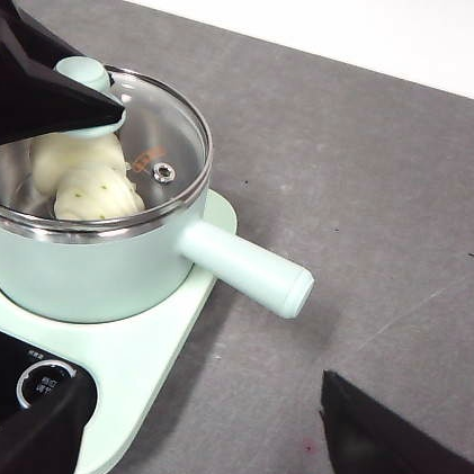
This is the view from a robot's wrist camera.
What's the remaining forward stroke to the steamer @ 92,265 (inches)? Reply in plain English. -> In the pointing direction, the distance still to close between the jaws and the steamer @ 92,265 is 6.5 in.
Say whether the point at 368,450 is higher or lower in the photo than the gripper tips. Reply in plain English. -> The point at 368,450 is lower in the photo.
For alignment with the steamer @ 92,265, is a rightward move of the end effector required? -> No
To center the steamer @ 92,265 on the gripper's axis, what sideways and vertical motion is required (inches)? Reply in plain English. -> The alignment correction needed for the steamer @ 92,265 in the end effector's frame is 2.5 in to the left and 1.2 in down.
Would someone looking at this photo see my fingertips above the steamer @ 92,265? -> No.
